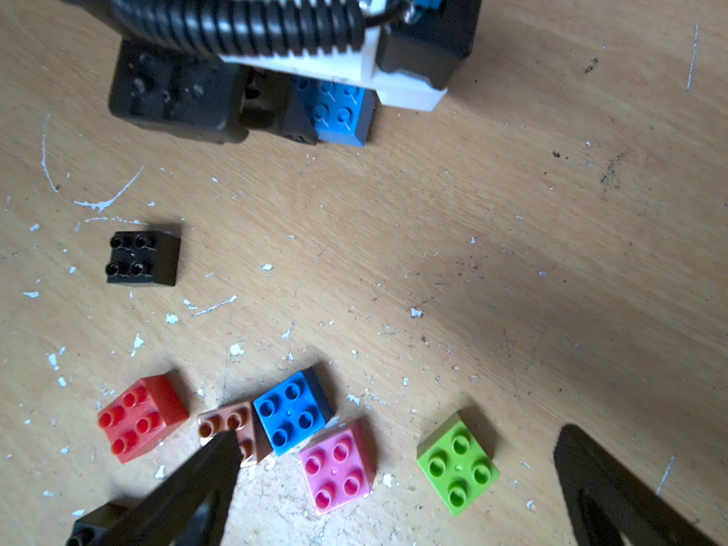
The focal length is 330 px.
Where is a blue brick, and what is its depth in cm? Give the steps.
Location: (292, 409)
Opposite edges: (281, 383), (306, 438)
Apparent span = sqrt((306 - 281)^2 + (438 - 383)^2) = 60 px
Physical span: about 3.1 cm
Distance from the camera = focal length * physical span / apparent span = 330 * 3.1 / 60 = 17.1 cm
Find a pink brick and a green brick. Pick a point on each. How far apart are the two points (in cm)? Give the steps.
Pink brick: at (338, 468), depth: about 17.7 cm
Green brick: at (460, 470), depth: about 17.2 cm
Gap in the image plane: about 6.4 cm
Depth gap = 17.7 - 17.2 = 0.5 cm
Straight-line distance = sqrt(gap in the image plane^2 + depth gap^2) = sqrt(6.4^2 + 0.5^2) = 6.4 cm
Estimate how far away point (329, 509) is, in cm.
17.3
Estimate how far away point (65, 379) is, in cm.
21.8
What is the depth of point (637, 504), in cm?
6.7
